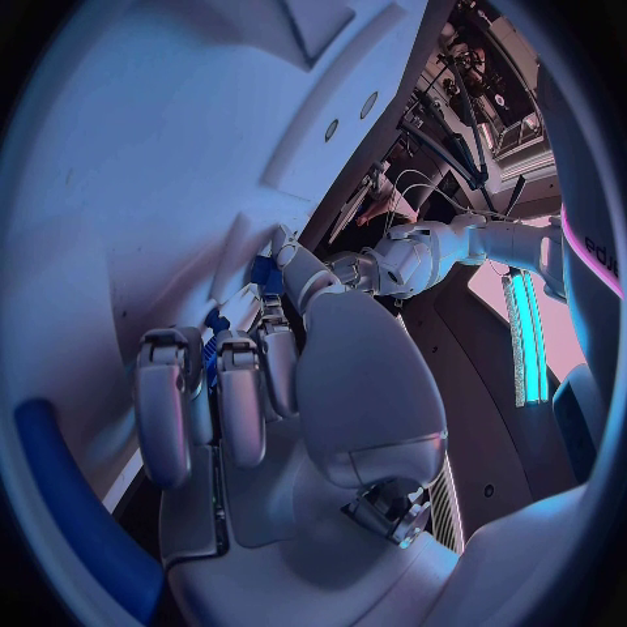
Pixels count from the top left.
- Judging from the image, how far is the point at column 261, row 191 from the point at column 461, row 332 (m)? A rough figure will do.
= 2.35
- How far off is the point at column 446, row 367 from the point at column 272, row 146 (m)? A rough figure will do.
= 2.27
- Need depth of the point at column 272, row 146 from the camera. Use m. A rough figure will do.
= 0.07
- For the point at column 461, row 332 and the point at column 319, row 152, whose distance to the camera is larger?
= point at column 461, row 332
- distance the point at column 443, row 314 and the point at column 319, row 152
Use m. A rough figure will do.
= 2.63
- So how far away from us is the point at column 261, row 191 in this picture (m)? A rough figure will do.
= 0.09
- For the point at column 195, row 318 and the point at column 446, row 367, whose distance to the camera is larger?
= point at column 446, row 367
